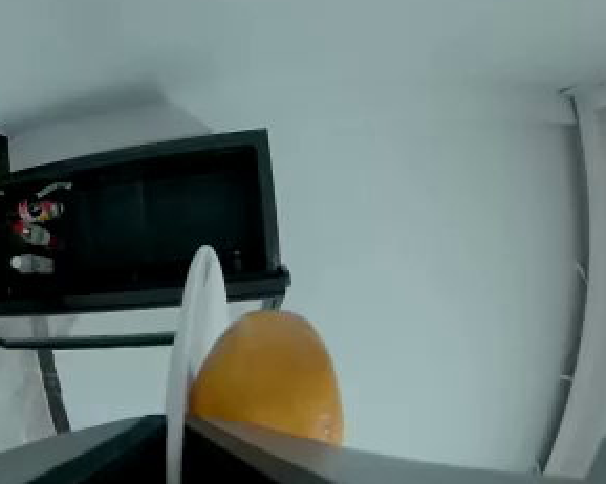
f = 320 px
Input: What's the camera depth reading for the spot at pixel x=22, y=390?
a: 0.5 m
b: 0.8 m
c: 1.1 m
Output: b
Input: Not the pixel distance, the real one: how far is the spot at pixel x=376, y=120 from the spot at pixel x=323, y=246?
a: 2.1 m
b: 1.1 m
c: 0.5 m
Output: c
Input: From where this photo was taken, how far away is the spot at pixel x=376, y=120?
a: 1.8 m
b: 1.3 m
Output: b
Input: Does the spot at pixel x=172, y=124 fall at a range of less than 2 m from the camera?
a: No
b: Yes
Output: b
